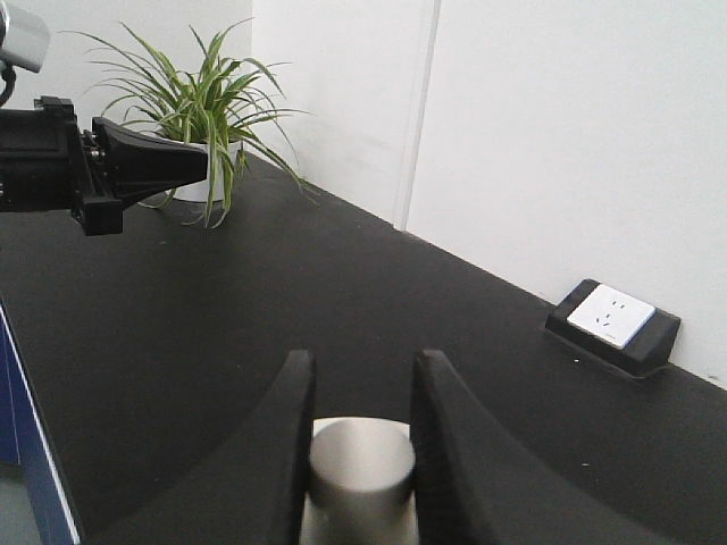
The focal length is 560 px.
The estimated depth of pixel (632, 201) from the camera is 81.1 cm.
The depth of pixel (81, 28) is 137.2 cm.
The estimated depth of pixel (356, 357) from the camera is 71.8 cm.
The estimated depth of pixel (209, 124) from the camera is 110.6 cm.
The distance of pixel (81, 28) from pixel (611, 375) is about 138.9 cm.
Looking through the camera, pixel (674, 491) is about 55.3 cm away.
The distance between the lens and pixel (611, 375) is 74.5 cm.
